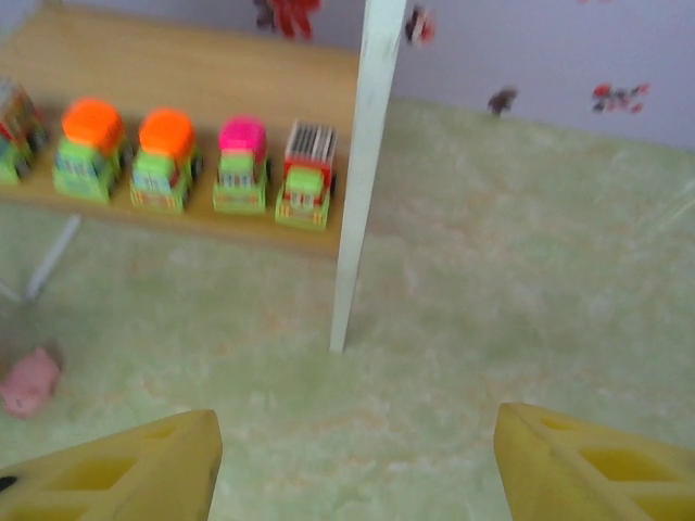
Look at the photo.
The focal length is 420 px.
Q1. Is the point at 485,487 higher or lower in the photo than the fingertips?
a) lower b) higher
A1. a)

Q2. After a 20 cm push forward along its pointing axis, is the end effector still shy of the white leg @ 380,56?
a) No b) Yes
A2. a)

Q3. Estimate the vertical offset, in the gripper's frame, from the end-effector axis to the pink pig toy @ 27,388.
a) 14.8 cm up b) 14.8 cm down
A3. b)

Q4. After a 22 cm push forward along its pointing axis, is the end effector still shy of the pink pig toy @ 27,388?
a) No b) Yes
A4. a)

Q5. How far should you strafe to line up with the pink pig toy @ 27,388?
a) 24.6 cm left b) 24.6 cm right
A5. a)

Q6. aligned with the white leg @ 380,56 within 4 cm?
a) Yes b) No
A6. b)

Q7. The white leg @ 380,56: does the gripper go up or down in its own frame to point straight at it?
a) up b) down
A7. a)

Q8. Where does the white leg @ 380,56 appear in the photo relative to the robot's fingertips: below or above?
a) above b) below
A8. a)

